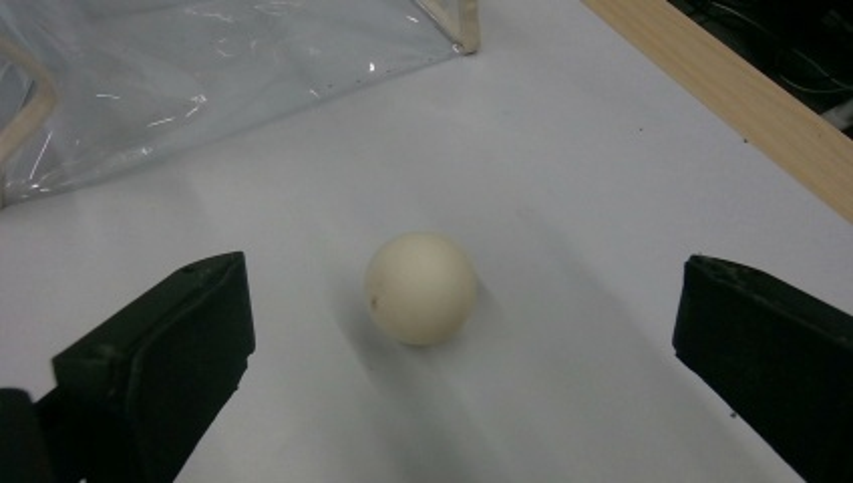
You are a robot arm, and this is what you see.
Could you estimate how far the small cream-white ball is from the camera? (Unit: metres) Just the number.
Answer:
0.138
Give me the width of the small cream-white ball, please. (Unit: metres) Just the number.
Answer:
0.038
